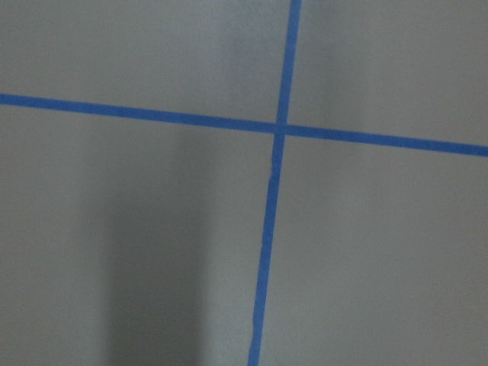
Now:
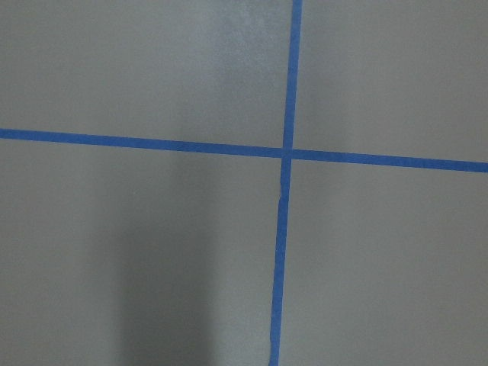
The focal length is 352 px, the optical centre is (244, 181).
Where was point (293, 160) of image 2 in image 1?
[286, 136]
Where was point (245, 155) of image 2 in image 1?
[235, 128]
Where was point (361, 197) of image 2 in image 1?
[357, 179]
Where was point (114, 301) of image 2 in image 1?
[93, 276]
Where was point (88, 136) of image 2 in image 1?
[69, 101]
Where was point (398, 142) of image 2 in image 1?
[401, 121]
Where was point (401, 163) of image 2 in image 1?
[402, 144]
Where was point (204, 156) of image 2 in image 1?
[192, 128]
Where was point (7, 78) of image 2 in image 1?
out of view
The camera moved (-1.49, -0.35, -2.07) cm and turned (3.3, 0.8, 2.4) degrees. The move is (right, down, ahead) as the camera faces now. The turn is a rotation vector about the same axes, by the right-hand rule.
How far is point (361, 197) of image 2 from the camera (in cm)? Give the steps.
In image 1: (357, 179)
Lens distortion: small
With the camera's turn undone = (357, 179) rotated by (-3.3, -0.8, -2.4) degrees = (352, 195)
Parallax in x = 352 - 361 = -9 px, too small to triangulate
Estimated depth ≈ 35.1 cm
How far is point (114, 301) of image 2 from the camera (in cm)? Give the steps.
In image 1: (93, 276)
Lens distortion: small
With the camera's turn undone = (93, 276) rotated by (-3.3, -0.8, -2.4) degrees = (89, 305)
Parallax in x = 89 - 114 = -25 px
Pixels from centre = 89 - 244 = -155 px
Depth = (focal length × move right - pixels from centre × move ahead) / parallax = (352 × (-1.49) - (-155) × (-2.07)) / (-25) = (-524.48 - 320.85) / (-25) = -845.33 / (-25) = 33.8 cm
